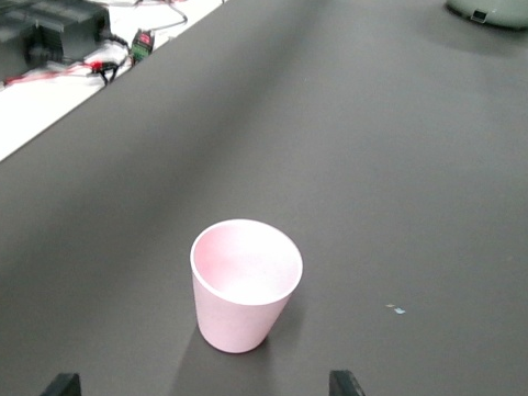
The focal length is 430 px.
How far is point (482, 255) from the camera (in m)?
0.444
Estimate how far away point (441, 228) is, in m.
0.467
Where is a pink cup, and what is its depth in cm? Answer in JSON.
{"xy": [246, 264], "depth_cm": 33.5}
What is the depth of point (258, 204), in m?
0.458
